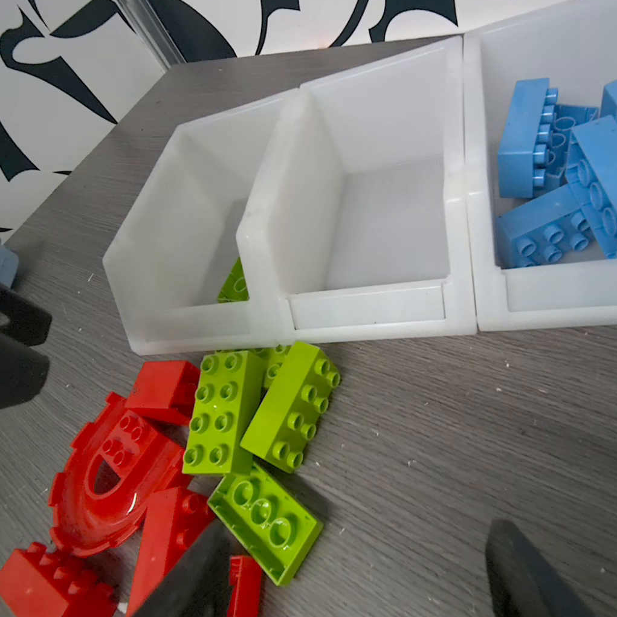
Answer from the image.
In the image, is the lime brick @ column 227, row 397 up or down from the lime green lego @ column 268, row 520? up
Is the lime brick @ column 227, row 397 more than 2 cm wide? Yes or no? Yes
